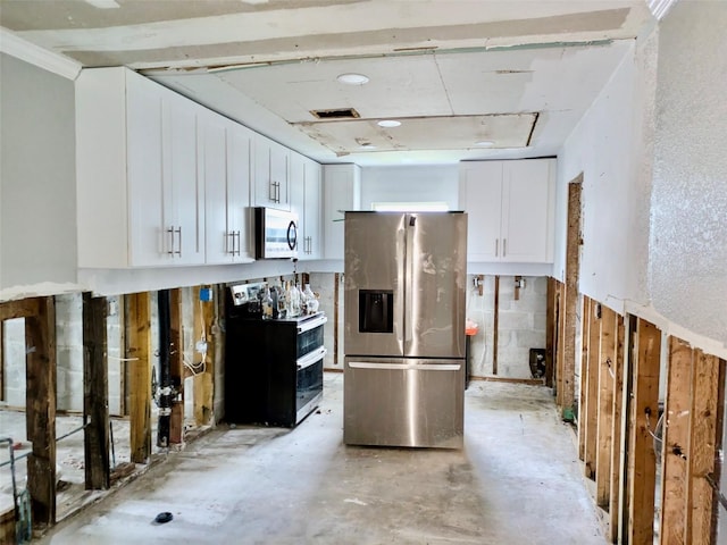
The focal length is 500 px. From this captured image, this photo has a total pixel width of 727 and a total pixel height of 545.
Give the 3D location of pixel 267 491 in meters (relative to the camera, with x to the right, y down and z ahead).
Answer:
(-0.60, 1.37, 3.14)

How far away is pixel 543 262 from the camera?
508 centimetres

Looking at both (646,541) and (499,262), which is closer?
(646,541)

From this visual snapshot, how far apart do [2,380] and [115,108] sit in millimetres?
3781

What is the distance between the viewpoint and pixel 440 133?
3801 millimetres

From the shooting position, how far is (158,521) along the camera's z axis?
2773mm

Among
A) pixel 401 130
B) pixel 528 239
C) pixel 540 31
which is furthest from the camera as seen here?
pixel 528 239

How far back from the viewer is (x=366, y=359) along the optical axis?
389 cm

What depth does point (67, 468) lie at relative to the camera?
3.46 meters

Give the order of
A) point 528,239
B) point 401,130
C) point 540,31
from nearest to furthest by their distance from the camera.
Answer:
point 540,31 → point 401,130 → point 528,239

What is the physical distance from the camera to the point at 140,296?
3.44 metres

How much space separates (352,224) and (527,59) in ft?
6.14

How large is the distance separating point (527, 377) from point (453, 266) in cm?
240

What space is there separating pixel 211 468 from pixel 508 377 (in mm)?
3397

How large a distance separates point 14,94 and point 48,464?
1.87m

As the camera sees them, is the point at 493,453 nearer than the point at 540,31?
No

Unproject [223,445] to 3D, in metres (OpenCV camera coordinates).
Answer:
(-1.09, 1.34, 3.89)

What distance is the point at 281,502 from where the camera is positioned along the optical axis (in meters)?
3.00

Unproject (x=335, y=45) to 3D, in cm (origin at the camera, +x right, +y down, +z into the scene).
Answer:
(-12, -97, 214)

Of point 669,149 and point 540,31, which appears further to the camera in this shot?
point 540,31

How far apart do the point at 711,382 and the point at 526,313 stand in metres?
3.93

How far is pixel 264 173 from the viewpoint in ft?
13.2

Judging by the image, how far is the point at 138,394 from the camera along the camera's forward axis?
348cm
